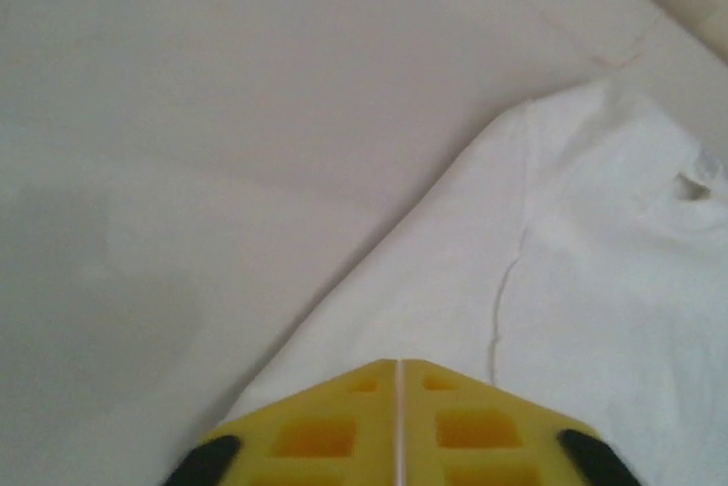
- side shift to align with the collar at pixel <694, 183>: Right: 22.0 centimeters
- the collar at pixel <694, 183> distance from viewpoint: 35.3 centimeters
